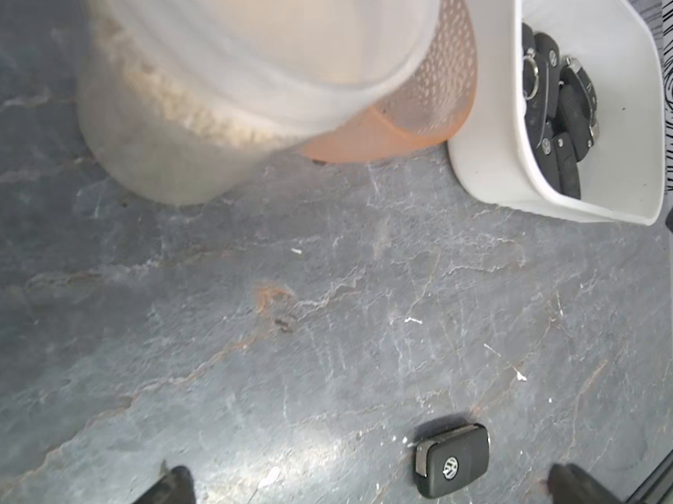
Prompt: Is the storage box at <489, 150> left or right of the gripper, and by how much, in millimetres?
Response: 71 millimeters right

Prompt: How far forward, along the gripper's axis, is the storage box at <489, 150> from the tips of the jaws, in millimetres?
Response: 169 millimeters

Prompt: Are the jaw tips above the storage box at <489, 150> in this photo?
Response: no

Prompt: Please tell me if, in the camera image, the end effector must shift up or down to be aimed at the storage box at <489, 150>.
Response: up

